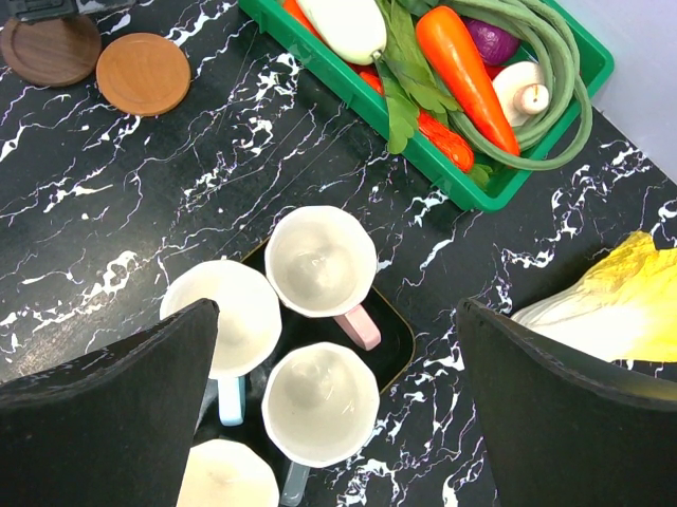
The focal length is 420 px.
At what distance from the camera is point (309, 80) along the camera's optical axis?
0.454 m

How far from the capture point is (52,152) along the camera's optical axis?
396 millimetres

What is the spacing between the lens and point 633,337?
38.3 cm

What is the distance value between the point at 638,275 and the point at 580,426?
1.337ft

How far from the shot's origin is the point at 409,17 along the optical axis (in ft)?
1.379

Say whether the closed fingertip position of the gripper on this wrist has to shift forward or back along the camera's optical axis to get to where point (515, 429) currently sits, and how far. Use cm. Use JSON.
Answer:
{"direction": "back", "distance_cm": 4.9}

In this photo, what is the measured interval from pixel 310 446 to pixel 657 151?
0.532 meters

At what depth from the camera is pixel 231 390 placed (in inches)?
11.43

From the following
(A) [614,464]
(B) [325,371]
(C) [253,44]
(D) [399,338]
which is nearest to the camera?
(A) [614,464]

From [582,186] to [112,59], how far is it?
0.538m

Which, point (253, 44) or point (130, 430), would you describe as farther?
point (253, 44)

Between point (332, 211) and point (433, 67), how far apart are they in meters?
0.219

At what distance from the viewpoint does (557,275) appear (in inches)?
18.42

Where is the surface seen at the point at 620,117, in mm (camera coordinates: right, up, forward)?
(342, 173, 504)

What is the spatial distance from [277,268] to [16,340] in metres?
0.258

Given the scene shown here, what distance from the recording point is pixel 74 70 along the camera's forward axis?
406mm

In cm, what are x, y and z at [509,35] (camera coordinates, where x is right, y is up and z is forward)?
(17.8, 23.9, 43.9)

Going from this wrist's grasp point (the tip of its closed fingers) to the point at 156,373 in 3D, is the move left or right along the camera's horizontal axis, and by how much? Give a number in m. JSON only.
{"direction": "left", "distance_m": 0.043}

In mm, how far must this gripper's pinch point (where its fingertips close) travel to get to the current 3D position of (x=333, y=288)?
181

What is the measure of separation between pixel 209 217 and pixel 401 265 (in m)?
0.202

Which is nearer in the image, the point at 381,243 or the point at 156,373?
the point at 156,373

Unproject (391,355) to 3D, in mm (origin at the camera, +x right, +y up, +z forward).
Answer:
(49, -97, 414)

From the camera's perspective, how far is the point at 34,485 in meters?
0.063

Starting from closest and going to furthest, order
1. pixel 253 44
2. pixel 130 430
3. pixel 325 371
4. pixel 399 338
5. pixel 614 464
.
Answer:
pixel 614 464 → pixel 130 430 → pixel 325 371 → pixel 399 338 → pixel 253 44

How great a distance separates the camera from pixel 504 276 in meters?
0.456

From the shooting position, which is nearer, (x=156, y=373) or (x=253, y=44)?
(x=156, y=373)

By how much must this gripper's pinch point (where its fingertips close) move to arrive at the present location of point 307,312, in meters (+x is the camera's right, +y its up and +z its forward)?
(-0.023, -0.019, 0.146)
